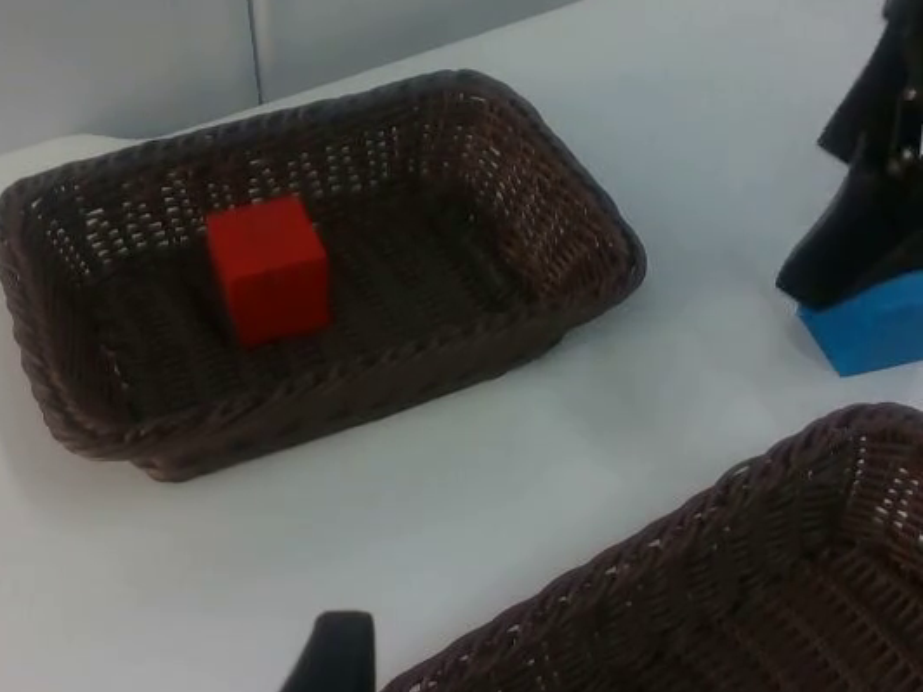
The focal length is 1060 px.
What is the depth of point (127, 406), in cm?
51.9
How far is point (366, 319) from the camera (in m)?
0.56
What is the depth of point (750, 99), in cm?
70.2
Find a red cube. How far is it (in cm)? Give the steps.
Position in the image: (266, 248)
Opposite edges: (257, 205), (287, 335)
Size in pixels = sqrt((287 - 257)^2 + (335 - 205)^2) = 133 px
Actual size ≈ 6.7 cm
Depth = focal length * actual size / size in pixels = 1060 * 6.7 / 133 = 53.4 cm
